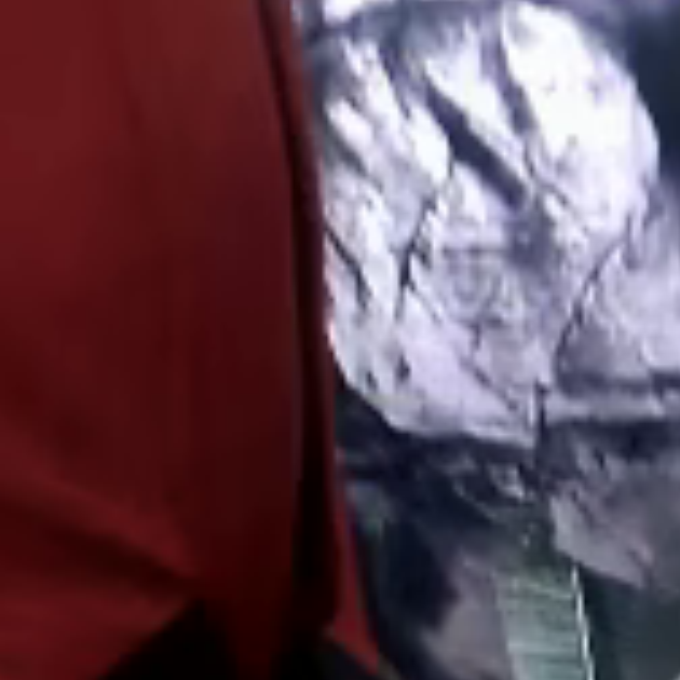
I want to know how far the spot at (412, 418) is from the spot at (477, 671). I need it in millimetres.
65 mm

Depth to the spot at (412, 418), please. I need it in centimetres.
22.9 cm

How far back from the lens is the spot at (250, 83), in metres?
0.197 m

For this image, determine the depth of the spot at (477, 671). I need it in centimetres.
25.9 cm

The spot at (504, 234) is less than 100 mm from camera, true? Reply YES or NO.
NO

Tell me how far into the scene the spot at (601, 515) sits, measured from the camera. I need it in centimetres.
23.8 cm

